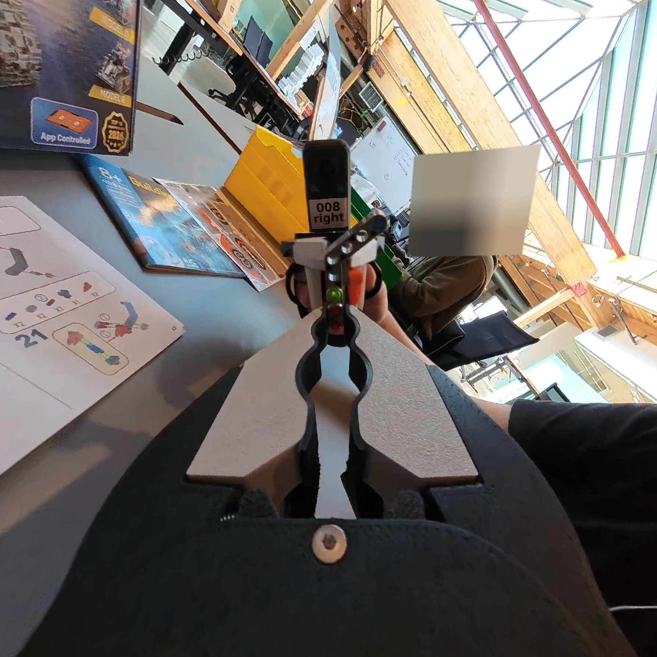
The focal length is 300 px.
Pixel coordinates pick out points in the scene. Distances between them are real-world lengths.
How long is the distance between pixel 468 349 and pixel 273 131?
4.567 meters

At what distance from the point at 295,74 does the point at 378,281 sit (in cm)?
582.6

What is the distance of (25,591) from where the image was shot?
10.5 centimetres

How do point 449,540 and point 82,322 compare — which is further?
point 82,322

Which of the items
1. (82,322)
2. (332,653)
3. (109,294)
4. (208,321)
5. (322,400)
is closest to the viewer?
(332,653)

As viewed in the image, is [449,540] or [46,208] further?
[46,208]

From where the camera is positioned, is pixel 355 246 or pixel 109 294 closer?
pixel 355 246

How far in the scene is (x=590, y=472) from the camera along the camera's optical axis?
31.1 centimetres

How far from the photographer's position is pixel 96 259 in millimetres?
213

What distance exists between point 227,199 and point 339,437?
15.04 inches

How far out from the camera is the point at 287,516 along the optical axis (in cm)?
19.5

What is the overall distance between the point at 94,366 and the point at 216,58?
6838 mm

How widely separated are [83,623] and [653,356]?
7159 millimetres

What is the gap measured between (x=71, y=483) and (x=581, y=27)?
8.072 meters

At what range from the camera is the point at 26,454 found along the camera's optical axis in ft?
0.397

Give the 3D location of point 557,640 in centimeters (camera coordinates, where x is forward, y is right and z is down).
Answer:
(3.8, 3.1, 4.2)

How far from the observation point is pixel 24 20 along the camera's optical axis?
6.75 inches

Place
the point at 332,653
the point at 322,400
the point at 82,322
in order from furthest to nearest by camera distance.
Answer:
the point at 322,400 → the point at 82,322 → the point at 332,653

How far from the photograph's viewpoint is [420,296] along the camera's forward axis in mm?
1043

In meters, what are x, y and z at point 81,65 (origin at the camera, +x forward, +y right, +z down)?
(0.209, -0.164, -0.176)

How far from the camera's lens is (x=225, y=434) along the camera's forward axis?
74mm

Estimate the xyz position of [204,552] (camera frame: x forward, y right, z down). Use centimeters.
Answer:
(4.9, -2.0, 3.7)

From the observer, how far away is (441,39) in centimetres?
478.6
